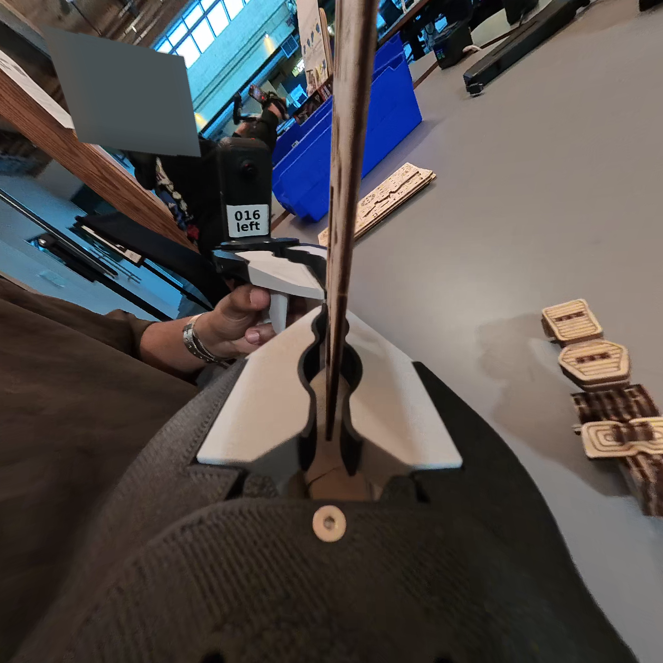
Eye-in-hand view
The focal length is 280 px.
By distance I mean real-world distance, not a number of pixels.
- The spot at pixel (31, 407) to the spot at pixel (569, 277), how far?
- 369 millimeters
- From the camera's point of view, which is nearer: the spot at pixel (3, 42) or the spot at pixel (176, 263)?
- The spot at pixel (176, 263)
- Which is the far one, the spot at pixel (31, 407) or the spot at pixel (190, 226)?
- The spot at pixel (190, 226)
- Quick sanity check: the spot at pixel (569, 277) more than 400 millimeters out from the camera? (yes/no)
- No
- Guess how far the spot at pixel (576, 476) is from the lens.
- 113 millimeters
